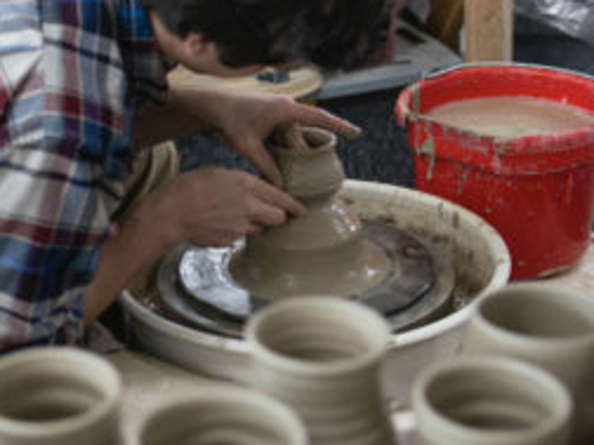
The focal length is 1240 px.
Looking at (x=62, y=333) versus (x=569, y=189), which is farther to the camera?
(x=569, y=189)

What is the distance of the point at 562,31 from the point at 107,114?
76.4 inches

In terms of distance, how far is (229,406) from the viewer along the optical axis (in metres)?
1.12

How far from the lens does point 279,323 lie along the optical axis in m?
1.24

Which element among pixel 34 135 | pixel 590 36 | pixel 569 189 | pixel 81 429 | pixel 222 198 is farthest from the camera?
pixel 590 36

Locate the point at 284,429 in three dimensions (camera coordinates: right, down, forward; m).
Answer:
(-0.01, 0.18, 1.09)

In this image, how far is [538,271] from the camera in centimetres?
238

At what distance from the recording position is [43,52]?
1542 mm

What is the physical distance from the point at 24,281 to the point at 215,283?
63cm

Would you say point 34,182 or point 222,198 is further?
point 222,198

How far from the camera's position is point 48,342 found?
5.53 feet

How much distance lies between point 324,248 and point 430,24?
5.87 feet

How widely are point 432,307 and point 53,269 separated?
29.2 inches

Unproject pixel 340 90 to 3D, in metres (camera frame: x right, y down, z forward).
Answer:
(0.11, -0.35, 3.29)

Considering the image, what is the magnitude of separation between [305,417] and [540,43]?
2.37m

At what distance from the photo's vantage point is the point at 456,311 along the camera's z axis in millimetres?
2151

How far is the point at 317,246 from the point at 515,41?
150 centimetres

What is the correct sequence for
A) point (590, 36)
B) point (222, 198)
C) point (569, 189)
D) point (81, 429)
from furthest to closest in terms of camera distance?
point (590, 36) > point (569, 189) > point (222, 198) > point (81, 429)

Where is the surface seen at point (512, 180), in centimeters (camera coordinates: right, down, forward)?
(39, -8, 230)

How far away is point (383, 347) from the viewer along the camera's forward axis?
3.85 feet

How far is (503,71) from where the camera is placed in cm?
262

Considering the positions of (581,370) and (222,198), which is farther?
(222,198)

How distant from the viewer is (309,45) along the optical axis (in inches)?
62.7
